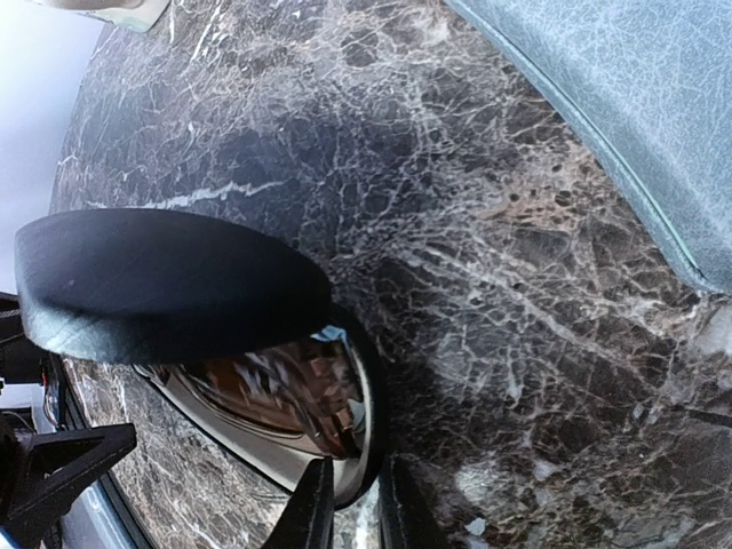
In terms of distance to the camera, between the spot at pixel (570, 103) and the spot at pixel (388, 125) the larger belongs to the spot at pixel (388, 125).
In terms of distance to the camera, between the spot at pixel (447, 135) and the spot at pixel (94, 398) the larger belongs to the spot at pixel (94, 398).
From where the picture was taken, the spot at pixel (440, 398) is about 9.5 cm away.
